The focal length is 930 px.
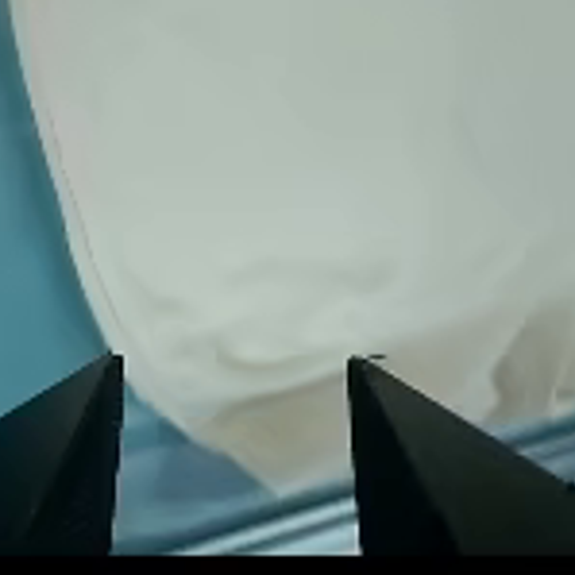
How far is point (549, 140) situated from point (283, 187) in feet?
0.365

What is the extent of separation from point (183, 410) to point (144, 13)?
140 mm

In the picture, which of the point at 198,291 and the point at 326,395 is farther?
the point at 326,395

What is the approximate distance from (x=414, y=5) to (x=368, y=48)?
0.019m

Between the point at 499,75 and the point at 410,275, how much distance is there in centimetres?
7.7

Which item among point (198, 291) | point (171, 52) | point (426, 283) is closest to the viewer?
point (171, 52)

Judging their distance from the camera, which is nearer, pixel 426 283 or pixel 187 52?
pixel 187 52

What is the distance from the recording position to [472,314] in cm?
36.7

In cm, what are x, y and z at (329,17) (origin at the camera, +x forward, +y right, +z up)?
(26.4, 1.2, 7.8)

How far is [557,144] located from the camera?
34.1 centimetres

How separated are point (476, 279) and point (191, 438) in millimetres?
124

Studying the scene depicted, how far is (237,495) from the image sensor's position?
1.176 feet

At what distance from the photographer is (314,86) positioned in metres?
0.273

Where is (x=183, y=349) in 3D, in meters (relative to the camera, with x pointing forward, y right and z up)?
(0.302, -0.034, -0.020)

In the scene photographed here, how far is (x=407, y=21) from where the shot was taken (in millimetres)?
279

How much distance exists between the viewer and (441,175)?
31.9cm

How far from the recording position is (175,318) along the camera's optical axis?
0.293m

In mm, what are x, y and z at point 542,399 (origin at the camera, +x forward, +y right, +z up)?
(426, 115, -50)

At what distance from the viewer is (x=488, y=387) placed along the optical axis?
1.309 ft

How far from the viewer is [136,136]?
252 millimetres

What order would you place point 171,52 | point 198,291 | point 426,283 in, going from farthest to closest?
point 426,283, point 198,291, point 171,52

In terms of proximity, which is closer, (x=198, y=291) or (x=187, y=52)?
(x=187, y=52)
